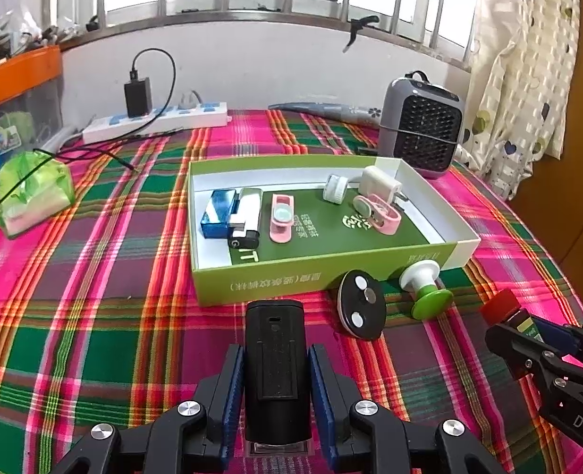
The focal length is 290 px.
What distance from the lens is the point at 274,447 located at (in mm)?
89

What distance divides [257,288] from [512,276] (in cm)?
27.1

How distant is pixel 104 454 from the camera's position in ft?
0.145

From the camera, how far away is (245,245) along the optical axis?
221 mm

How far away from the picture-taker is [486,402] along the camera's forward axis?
14.2cm

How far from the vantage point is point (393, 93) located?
0.319 m

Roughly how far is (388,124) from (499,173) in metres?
0.794

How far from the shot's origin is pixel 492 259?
0.264 metres

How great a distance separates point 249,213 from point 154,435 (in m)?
0.201

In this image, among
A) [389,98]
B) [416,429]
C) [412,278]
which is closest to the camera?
[416,429]

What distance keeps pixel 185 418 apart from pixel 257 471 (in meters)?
0.078

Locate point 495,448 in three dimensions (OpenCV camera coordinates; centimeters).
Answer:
(13.8, 12.8, 11.5)

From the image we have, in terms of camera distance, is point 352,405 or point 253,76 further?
point 253,76

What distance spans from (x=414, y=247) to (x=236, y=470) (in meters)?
0.183

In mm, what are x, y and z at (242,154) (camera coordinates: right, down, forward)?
(-60, -106, 357)

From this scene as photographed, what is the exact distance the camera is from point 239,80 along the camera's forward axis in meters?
0.603

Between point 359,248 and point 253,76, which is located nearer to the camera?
point 359,248

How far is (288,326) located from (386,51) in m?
0.766

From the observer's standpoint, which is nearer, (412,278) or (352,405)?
(352,405)

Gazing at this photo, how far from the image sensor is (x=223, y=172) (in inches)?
10.90

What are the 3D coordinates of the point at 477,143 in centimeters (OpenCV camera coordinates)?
(46.9, -25.2, 60.5)

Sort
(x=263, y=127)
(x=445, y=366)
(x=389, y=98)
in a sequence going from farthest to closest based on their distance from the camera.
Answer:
(x=263, y=127) > (x=389, y=98) > (x=445, y=366)

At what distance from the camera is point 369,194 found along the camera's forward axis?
0.973 feet
